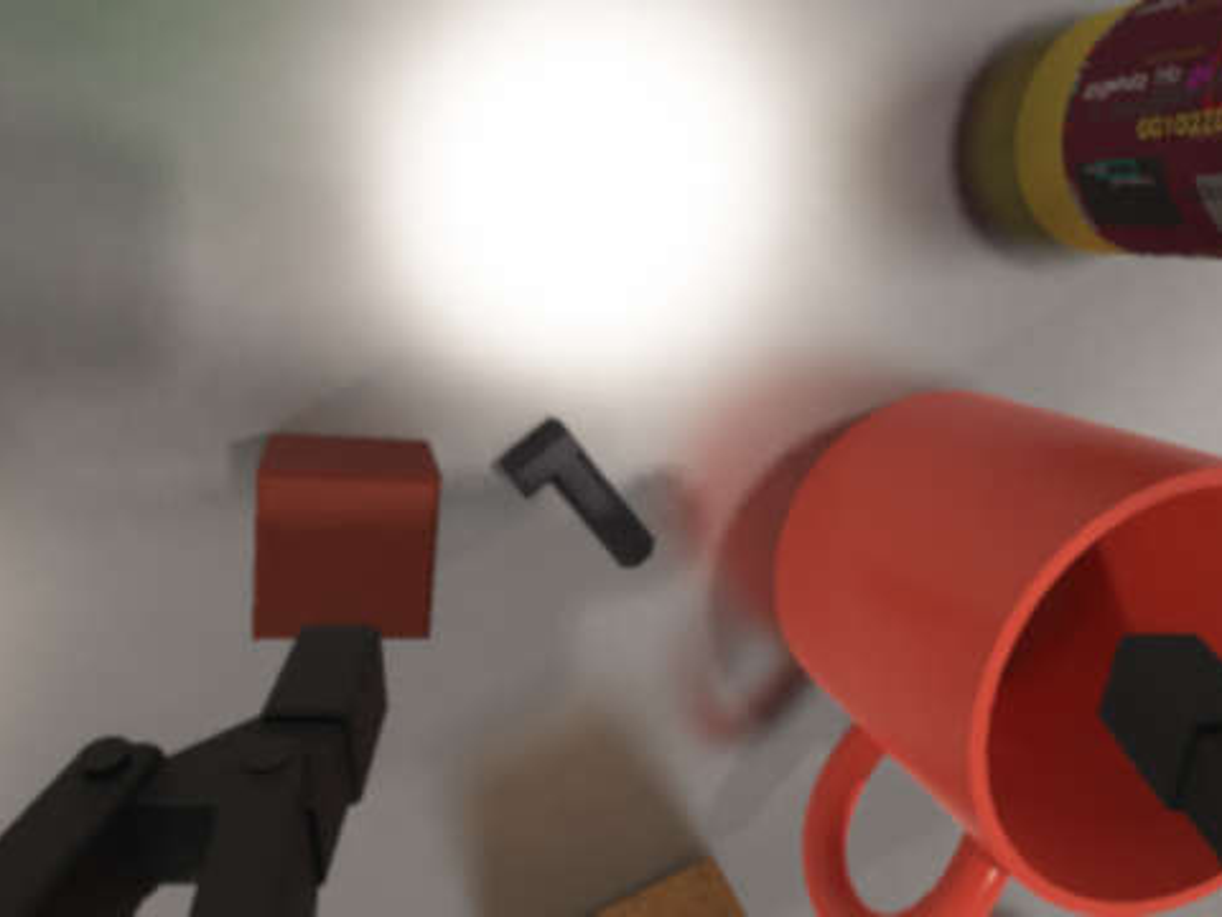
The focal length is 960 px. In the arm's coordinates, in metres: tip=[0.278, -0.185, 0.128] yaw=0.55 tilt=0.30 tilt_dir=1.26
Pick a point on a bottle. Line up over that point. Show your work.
Bottle: pixel (1220, 131)
Spot straight below the gripper: (576, 479)
Error right in the picture ≈ 0.103 m
Error up in the picture ≈ 0.068 m
Picture right, in the arm's axes = (cos(yaw), sin(yaw)) = (cos(0.55), sin(0.55)) = (0.853, 0.523)
Picture up, in the arm's axes = (-sin(yaw), cos(yaw)) = (-0.523, 0.853)
Move = error right * picture right + error up * picture up = 0.103 * (0.853, 0.523) + 0.068 * (-0.523, 0.853) = (0.052, 0.112) m
Target = tip + move = (0.278, -0.185) + (0.052, 0.112) = (0.330, -0.073) m
Length of the move = sqrt(0.052^2 + 0.112^2) = 0.123 m
Lined up to begin with (within 0.02 m)? 0.123 >= 0.02, so no
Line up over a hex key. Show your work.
Hex key: pixel (581, 492)
Spot straight below the gripper: (576, 479)
Error right in the picture ≈ 0.001 m
Error up in the picture ≈ -0.003 m
Picture right, in the arm's axes = (cos(yaw), sin(yaw)) = (cos(0.55), sin(0.55)) = (0.853, 0.523)
Picture up, in the arm's axes = (-sin(yaw), cos(yaw)) = (-0.523, 0.853)
Move = error right * picture right + error up * picture up = 0.001 * (0.853, 0.523) + (-0.003) * (-0.523, 0.853) = (0.002, -0.002) m
Target = tip + move = (0.278, -0.185) + (0.002, -0.002) = (0.280, -0.187) m
Length of the move = sqrt(0.002^2 + (-0.002)^2) = 0.003 m
Lined up to begin with (within 0.02 m)? 0.003 < 0.02, so yes
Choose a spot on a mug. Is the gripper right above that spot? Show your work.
Mug: pixel (950, 592)
Spot straight below the gripper: (576, 479)
Error right in the picture ≈ 0.054 m
Error up in the picture ≈ -0.010 m
Picture right, in the arm's axes = (cos(yaw), sin(yaw)) = (cos(0.55), sin(0.55)) = (0.853, 0.523)
Picture up, in the arm's axes = (-sin(yaw), cos(yaw)) = (-0.523, 0.853)
Move = error right * picture right + error up * picture up = 0.054 * (0.853, 0.523) + (-0.010) * (-0.523, 0.853) = (0.051, 0.020) m
Target = tip + move = (0.278, -0.185) + (0.051, 0.020) = (0.329, -0.165) m
Length of the move = sqrt(0.051^2 + 0.020^2) = 0.055 m
Lined up (within 0.02 m)? 0.055 >= 0.02, so no
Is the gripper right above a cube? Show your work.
Cube: pixel (344, 536)
Spot straight below the gripper: (576, 479)
Error right in the picture ≈ -0.047 m
Error up in the picture ≈ -0.002 m
Picture right, in the arm's axes = (cos(yaw), sin(yaw)) = (cos(0.55), sin(0.55)) = (0.853, 0.523)
Picture up, in the arm's axes = (-sin(yaw), cos(yaw)) = (-0.523, 0.853)
Move = error right * picture right + error up * picture up = -0.047 * (0.853, 0.523) + (-0.002) * (-0.523, 0.853) = (-0.039, -0.026) m
Target = tip + move = (0.278, -0.185) + (-0.039, -0.026) = (0.239, -0.211) m
Length of the move = sqrt((-0.039)^2 + (-0.026)^2) = 0.047 m
Lined up (within 0.02 m)? 0.047 >= 0.02, so no
